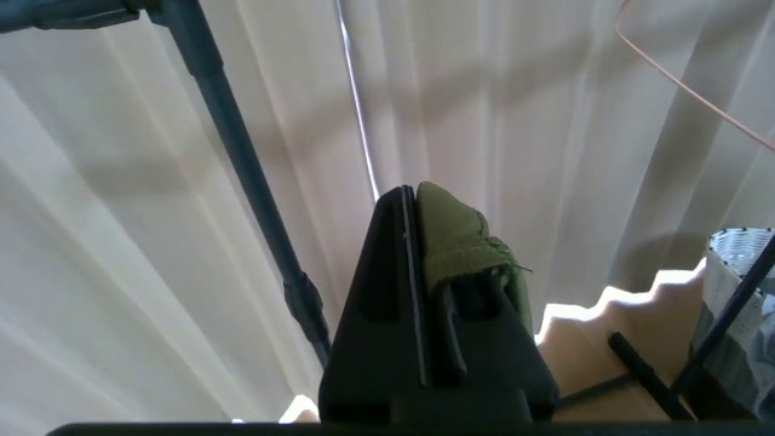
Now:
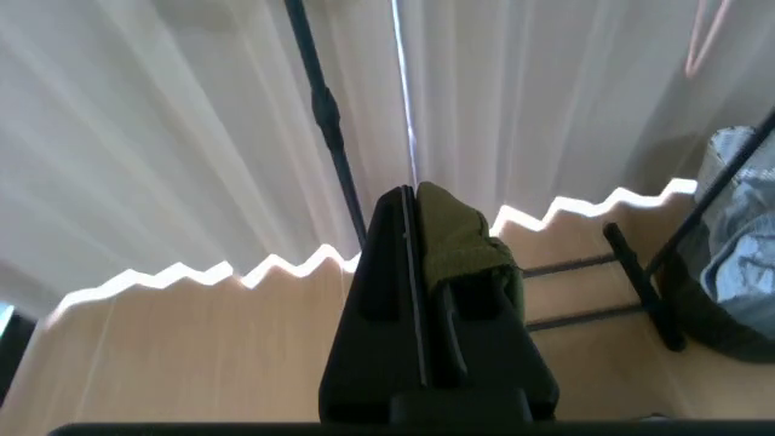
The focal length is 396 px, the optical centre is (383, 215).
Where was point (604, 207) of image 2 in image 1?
[598, 309]
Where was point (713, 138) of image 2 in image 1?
[711, 243]
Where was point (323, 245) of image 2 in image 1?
[299, 396]
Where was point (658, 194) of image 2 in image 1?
[649, 289]
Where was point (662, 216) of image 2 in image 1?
[663, 315]
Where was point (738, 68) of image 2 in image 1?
[706, 171]
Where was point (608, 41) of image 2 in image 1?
[586, 158]
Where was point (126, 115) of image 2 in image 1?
[42, 293]
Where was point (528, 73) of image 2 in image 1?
[511, 195]
